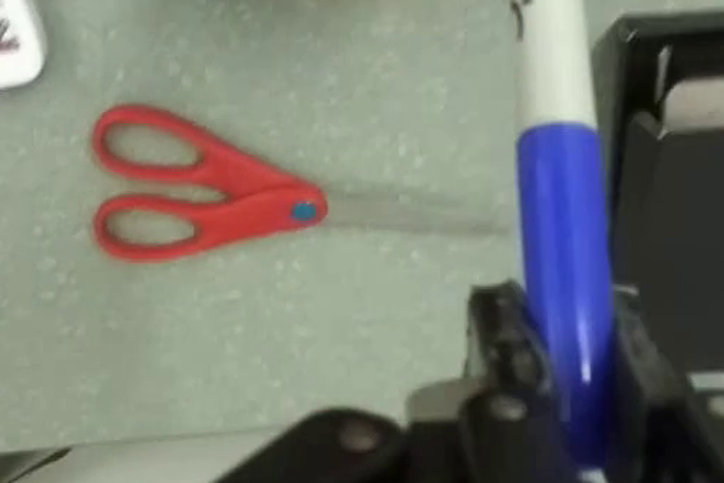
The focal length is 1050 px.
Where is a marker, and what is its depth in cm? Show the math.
Position in the image: (559, 142)
Endpoints: (519, 90), (592, 85)
Span in the image = √((592 − 519)² + (90 − 85)²) = 73 px
Actual span ≈ 1.2 cm
Depth = focal length × actual span ÷ span in the image = 1050 × 1.2 ÷ 73 = 17.3 cm
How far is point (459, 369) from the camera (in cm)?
48.6
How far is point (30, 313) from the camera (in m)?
0.470
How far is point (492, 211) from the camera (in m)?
0.434
